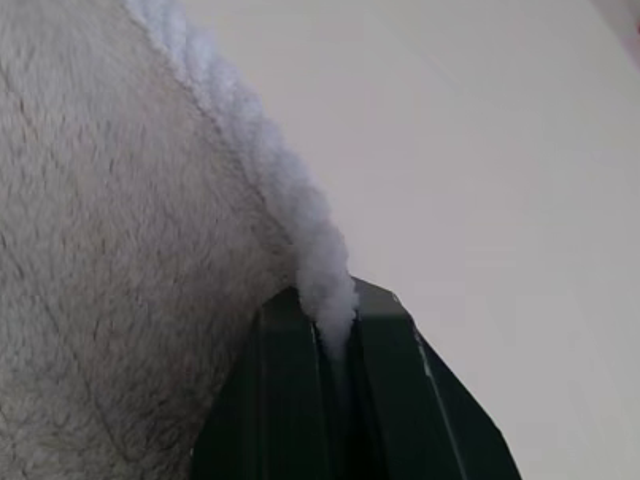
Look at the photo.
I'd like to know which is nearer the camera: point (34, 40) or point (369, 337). point (369, 337)
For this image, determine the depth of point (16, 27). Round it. 10 centimeters
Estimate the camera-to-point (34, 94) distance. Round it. 9 centimeters
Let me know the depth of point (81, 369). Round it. 8 centimeters
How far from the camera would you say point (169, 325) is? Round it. 9 centimeters
